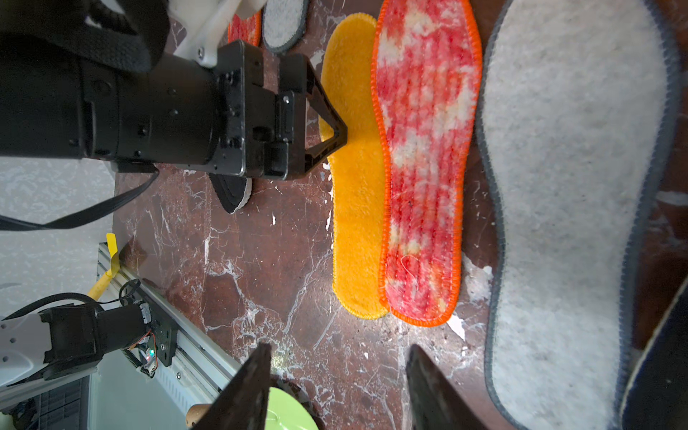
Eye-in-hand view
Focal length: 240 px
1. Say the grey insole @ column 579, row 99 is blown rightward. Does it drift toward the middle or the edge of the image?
The edge
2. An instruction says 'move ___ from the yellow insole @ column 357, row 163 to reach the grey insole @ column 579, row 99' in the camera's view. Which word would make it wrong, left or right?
Left
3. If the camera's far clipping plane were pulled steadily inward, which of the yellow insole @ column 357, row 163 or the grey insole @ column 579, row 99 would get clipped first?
The yellow insole
